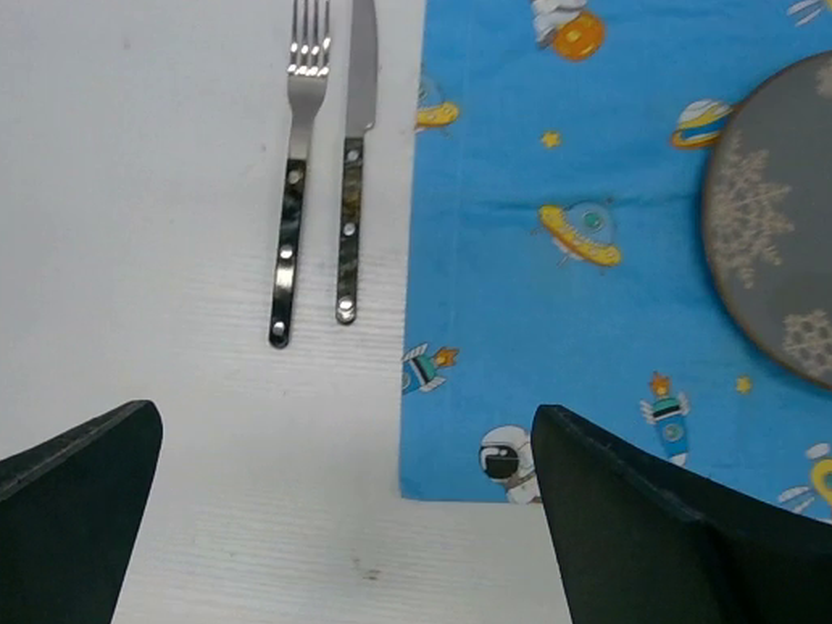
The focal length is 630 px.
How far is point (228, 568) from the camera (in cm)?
37.5
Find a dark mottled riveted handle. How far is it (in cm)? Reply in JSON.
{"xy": [295, 179], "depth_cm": 38.1}
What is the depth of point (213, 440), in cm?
38.1
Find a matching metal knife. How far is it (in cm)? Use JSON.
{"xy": [363, 74], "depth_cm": 39.4}
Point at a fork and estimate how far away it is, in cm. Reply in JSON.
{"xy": [313, 34], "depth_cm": 39.7}
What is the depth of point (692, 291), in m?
0.383
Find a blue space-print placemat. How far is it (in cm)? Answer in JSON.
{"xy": [589, 71], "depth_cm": 39.5}
